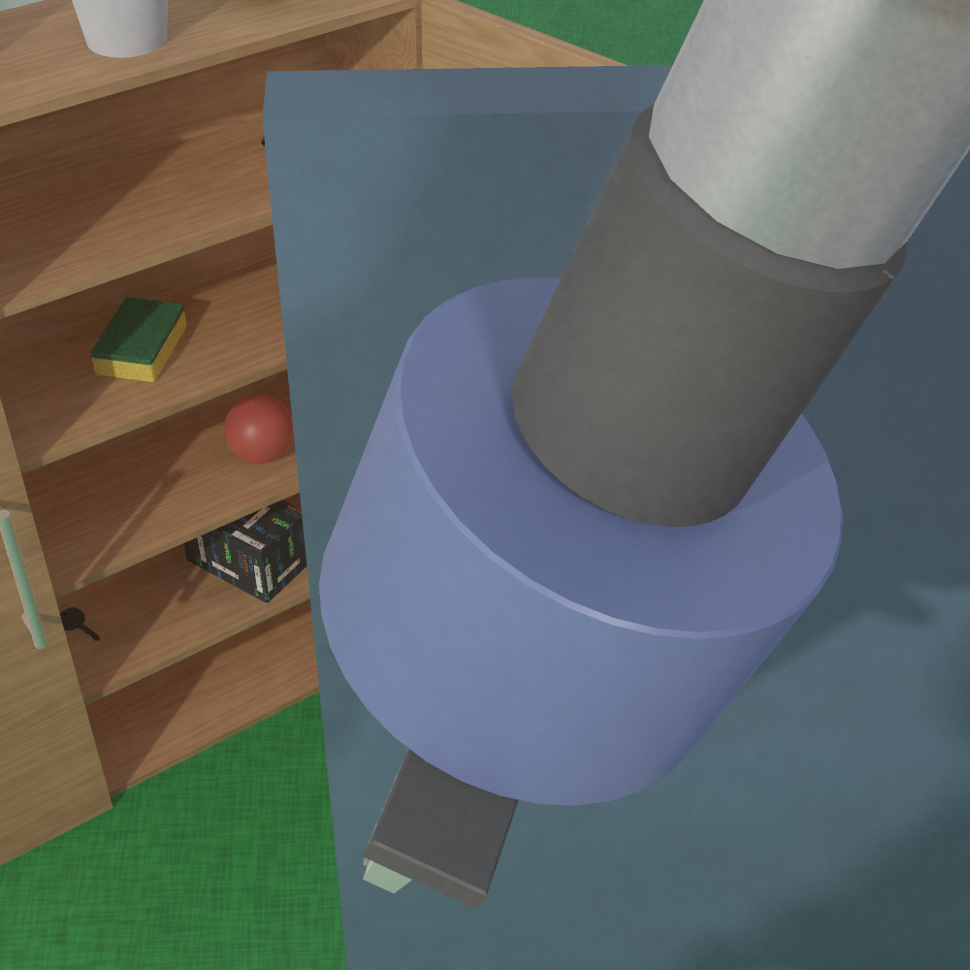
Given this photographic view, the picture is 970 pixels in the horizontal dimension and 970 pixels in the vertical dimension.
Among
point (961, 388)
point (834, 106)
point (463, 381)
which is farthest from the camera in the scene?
point (961, 388)

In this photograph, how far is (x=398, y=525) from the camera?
0.235 metres

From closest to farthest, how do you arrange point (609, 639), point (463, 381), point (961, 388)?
point (609, 639) < point (463, 381) < point (961, 388)

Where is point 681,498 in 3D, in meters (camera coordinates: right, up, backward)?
(0.031, -0.002, -0.227)

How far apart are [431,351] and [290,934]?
1.272m

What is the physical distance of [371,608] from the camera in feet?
0.814

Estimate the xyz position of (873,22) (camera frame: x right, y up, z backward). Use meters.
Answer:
(0.046, 0.054, -0.171)

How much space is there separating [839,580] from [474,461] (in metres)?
0.200

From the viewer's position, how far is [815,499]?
0.830 ft

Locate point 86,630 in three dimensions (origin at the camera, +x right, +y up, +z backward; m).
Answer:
(-0.405, -0.149, -1.481)

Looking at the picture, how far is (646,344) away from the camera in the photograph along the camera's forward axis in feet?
0.684

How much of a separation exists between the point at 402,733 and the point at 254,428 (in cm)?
116.7

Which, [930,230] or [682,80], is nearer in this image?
[682,80]

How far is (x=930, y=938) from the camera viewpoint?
540 millimetres

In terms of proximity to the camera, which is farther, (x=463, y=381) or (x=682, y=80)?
(x=463, y=381)

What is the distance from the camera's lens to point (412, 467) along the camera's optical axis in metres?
0.228

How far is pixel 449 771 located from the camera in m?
0.255

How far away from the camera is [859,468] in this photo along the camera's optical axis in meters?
0.374

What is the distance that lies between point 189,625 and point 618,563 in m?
1.313

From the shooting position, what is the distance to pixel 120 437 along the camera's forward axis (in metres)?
1.458

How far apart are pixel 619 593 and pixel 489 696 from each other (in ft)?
0.101

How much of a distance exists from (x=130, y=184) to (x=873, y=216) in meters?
1.137
